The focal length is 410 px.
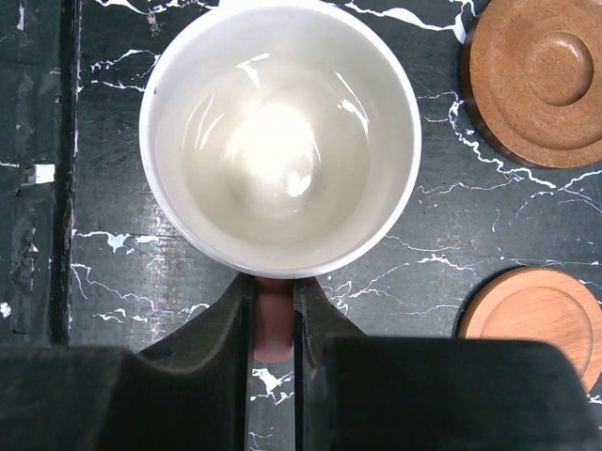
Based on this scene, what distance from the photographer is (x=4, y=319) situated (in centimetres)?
21.0

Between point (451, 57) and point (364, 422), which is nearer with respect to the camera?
point (364, 422)

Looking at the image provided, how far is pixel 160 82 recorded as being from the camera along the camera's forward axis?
0.379 ft

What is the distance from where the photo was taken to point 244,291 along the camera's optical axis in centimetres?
11.6

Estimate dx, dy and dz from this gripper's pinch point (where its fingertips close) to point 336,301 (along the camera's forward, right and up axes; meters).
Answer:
(0.078, 0.029, -0.023)

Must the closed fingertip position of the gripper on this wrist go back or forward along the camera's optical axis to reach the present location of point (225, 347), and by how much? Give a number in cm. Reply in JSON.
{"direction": "back", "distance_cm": 7.2}

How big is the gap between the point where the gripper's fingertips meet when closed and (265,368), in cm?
9.7

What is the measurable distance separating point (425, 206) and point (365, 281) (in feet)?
0.18

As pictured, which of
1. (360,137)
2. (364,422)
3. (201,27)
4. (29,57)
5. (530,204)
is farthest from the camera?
(530,204)

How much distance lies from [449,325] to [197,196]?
17.0 cm

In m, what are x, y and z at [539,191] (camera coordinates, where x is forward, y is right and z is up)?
(0.236, 0.138, 0.020)

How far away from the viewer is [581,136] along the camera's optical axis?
0.23m

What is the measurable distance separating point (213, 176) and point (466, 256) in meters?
0.16

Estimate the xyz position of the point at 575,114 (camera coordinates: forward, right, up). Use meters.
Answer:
(0.227, 0.152, 0.062)

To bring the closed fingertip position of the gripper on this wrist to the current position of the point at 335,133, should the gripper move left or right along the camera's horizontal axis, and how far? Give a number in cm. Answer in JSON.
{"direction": "right", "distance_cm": 2.1}

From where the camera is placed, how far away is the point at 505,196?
0.23 metres

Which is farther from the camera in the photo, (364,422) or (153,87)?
(153,87)

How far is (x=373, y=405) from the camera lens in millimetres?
30

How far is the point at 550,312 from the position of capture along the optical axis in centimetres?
23.3

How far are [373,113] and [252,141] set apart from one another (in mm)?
45

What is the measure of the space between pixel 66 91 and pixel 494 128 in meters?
0.23

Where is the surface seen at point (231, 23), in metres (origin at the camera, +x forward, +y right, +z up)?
(0.117, -0.020, 0.058)

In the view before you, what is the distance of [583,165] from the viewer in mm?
238

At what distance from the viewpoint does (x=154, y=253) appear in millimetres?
215

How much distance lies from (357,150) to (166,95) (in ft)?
0.21

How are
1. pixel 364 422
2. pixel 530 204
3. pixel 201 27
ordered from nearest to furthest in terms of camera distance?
pixel 364 422 → pixel 201 27 → pixel 530 204

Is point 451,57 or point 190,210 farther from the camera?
point 451,57
